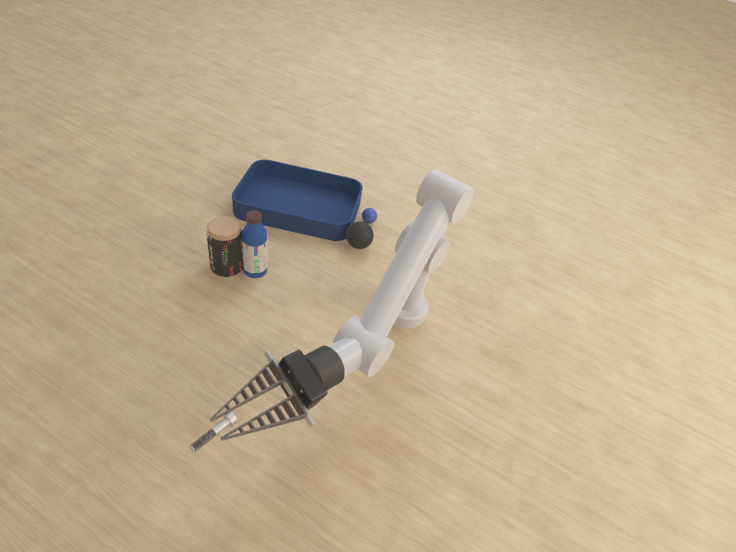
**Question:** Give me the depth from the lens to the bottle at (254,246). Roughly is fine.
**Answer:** Close to 103 cm.

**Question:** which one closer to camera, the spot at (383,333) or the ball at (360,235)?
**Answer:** Closer: the spot at (383,333)

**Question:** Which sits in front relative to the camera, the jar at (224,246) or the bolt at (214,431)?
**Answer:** Closer: the bolt

